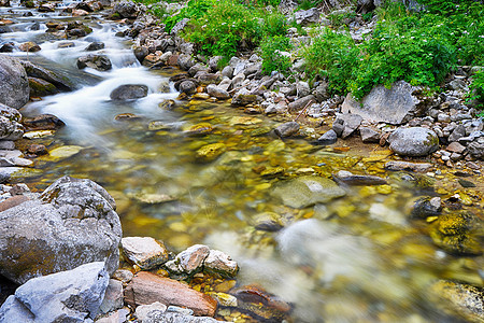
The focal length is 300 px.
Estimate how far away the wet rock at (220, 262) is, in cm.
302.1
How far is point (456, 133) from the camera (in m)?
4.902
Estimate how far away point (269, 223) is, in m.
3.818
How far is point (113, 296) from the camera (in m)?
2.404
